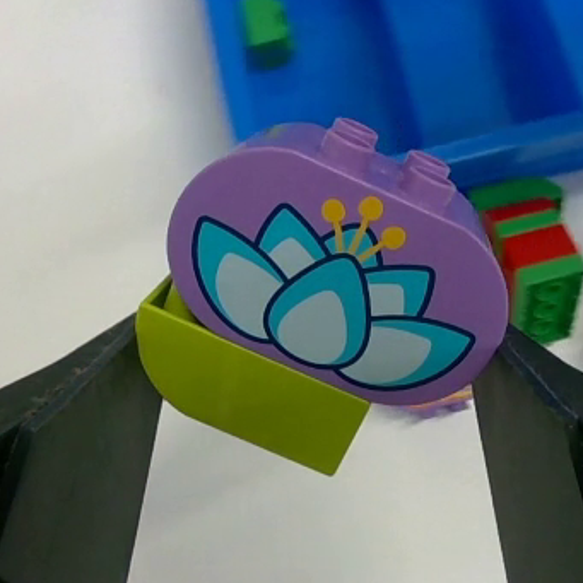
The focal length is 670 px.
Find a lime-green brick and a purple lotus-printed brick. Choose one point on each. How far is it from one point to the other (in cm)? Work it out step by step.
Lime-green brick: at (248, 404), depth ≈ 12.8 cm
Purple lotus-printed brick: at (334, 279), depth ≈ 11.7 cm
Difference across the image ≈ 3.0 cm
Depth difference = 12.8 - 11.7 = 1.1 cm
Distance = √(difference across the image² + depth difference²) = √(3.0² + 1.1²) = 3.2 cm
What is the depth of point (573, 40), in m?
0.408
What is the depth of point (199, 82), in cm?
41.1
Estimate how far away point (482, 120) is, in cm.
39.7
